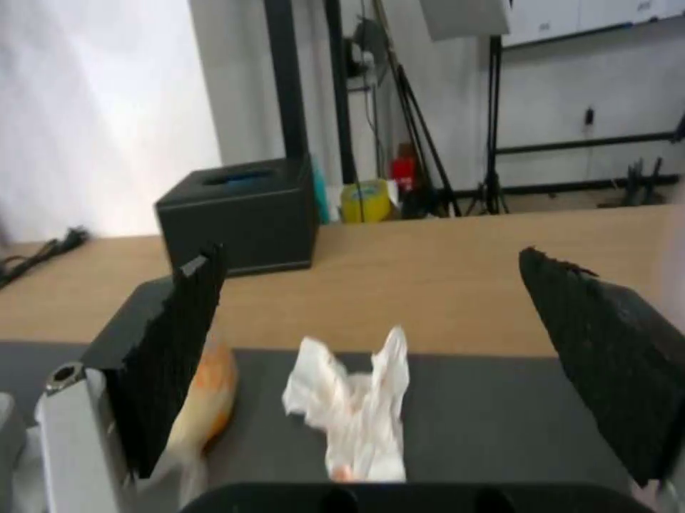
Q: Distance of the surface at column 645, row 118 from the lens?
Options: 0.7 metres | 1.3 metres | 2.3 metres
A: 2.3 metres
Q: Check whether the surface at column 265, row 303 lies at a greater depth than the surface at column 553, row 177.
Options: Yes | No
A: No
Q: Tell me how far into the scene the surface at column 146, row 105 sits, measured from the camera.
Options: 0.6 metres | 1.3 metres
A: 0.6 metres
